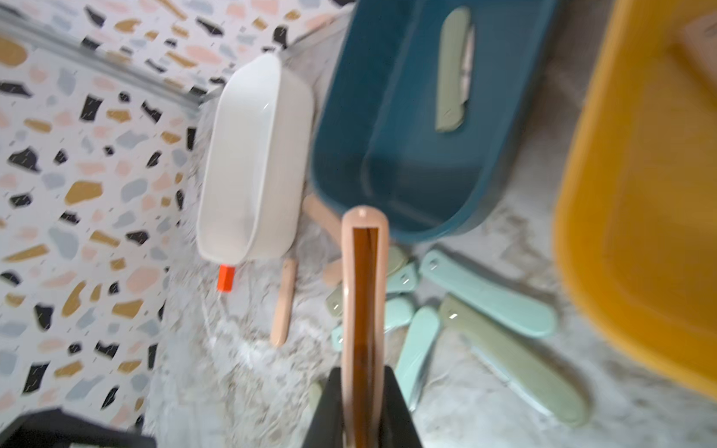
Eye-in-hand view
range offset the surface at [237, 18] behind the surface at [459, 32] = 0.200 metres
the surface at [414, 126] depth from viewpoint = 0.267 metres
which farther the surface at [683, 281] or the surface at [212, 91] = the surface at [212, 91]
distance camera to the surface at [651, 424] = 0.151 metres
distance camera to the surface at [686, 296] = 0.145 metres
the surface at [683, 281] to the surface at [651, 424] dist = 0.071 metres
